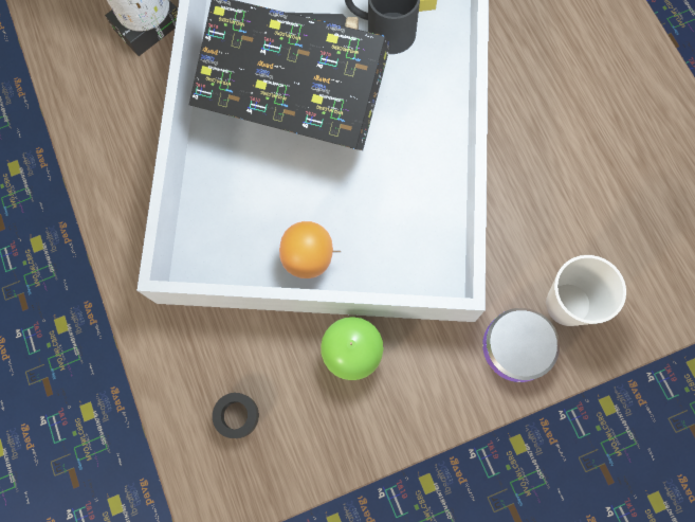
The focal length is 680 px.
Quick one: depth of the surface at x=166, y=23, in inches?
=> 36.9
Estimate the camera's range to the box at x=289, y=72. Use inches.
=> 31.4
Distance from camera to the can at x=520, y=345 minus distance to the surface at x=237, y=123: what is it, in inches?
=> -4.8
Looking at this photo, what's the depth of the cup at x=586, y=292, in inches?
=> 32.8
